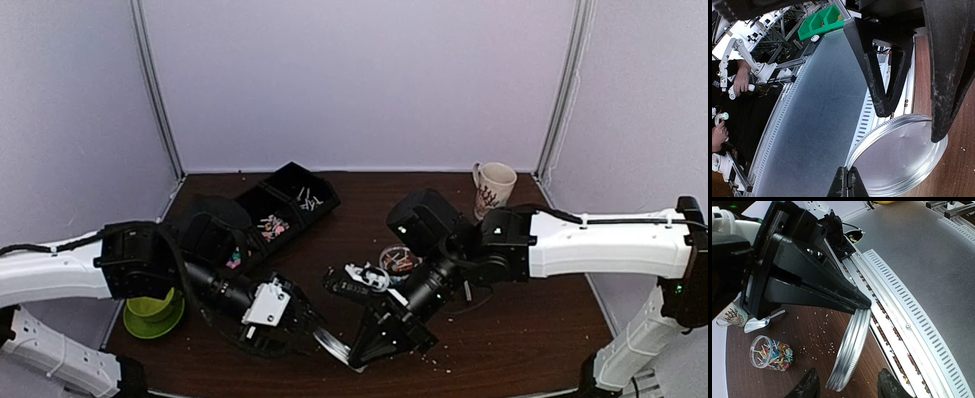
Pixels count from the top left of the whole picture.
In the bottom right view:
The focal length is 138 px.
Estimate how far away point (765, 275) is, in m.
0.09
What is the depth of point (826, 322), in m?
0.37
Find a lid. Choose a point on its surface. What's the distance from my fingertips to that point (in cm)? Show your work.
Where the fingertips would meet: pixel (848, 375), depth ≈ 9.3 cm
Lid: pixel (849, 351), depth ≈ 8.4 cm
Forward = object depth − fingertip depth = 8.4 − 9.3 = -0.9 cm
Right of the fingertips ≈ 0.1 cm
Down from the fingertips ≈ -2.3 cm
Straight-line distance = √(forward² + right² + down²) = √((-0.9)² + 0.1² + (-2.3)²) = 2.5 cm
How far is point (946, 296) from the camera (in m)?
0.28
